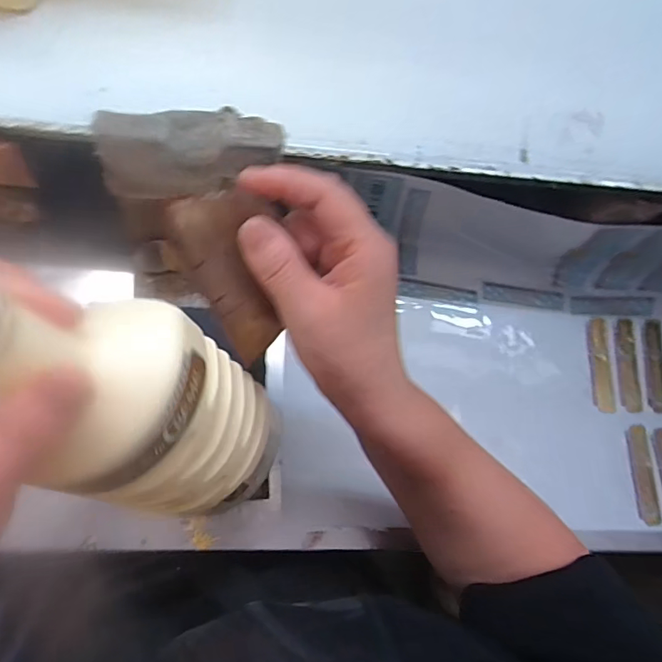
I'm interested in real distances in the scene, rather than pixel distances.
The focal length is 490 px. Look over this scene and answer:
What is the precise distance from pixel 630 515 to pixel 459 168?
0.36 metres

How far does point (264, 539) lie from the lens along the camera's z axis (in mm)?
398

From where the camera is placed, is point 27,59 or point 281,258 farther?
point 27,59

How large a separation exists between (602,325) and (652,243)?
8.7cm

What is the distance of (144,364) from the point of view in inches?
6.89

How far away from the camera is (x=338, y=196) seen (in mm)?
253

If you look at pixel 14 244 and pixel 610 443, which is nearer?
pixel 14 244

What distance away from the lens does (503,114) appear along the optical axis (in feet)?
1.32

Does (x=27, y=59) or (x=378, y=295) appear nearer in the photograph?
(x=378, y=295)

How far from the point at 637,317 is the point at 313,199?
0.43 meters

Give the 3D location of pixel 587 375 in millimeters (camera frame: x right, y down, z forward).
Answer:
(240, 49, 509)

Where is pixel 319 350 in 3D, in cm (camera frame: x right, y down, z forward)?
(-0.8, 1.1, 24.8)

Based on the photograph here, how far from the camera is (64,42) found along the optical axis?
1.125 ft

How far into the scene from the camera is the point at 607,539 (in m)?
0.48

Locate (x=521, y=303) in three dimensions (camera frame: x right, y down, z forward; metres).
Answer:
(0.176, -0.020, 0.510)

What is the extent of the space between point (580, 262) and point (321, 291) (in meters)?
0.35

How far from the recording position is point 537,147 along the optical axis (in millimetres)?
396

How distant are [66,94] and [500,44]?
0.32 metres

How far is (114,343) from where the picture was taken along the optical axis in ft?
0.56

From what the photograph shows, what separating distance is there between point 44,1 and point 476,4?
31.9 centimetres

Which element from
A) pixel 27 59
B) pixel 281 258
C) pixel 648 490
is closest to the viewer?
pixel 281 258

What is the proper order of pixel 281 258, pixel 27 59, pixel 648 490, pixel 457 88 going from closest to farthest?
pixel 281 258 < pixel 27 59 < pixel 457 88 < pixel 648 490

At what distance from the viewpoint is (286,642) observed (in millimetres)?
244
